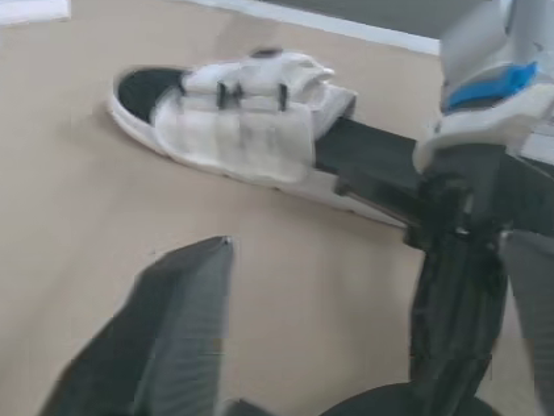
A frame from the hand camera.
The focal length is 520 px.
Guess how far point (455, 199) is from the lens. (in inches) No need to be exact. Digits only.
8
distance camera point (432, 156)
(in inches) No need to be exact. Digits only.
9
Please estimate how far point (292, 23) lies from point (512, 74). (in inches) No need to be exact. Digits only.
20
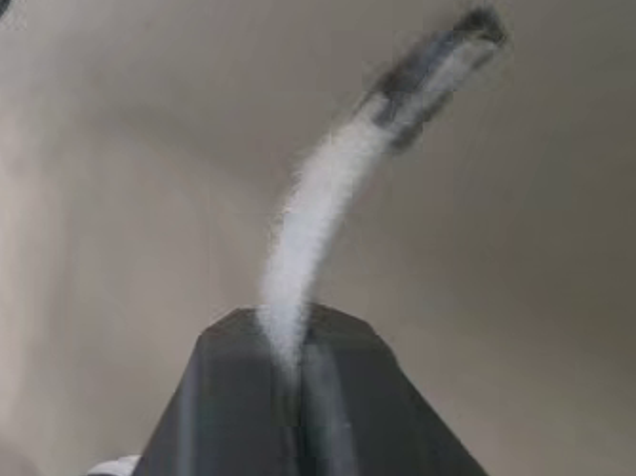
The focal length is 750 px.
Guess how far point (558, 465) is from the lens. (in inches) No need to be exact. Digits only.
4
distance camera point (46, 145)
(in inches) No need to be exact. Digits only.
9
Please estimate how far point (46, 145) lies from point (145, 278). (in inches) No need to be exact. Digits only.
3
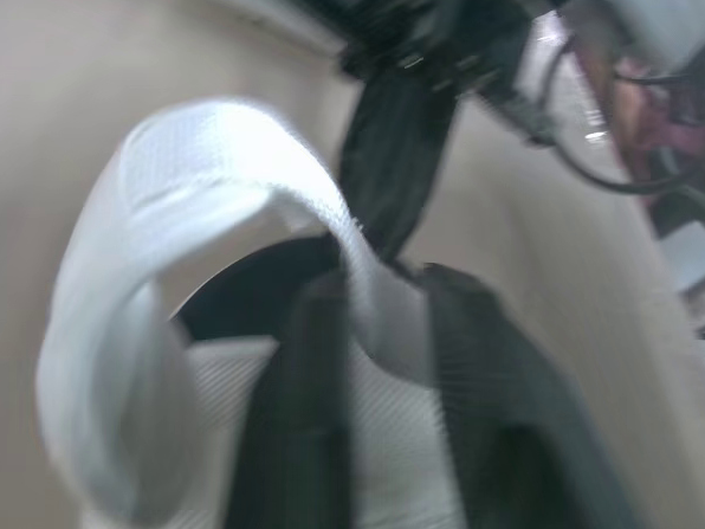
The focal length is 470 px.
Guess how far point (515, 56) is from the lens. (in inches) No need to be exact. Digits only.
6
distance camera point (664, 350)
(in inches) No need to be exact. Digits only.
9
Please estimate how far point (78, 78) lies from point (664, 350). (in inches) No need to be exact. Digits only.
12
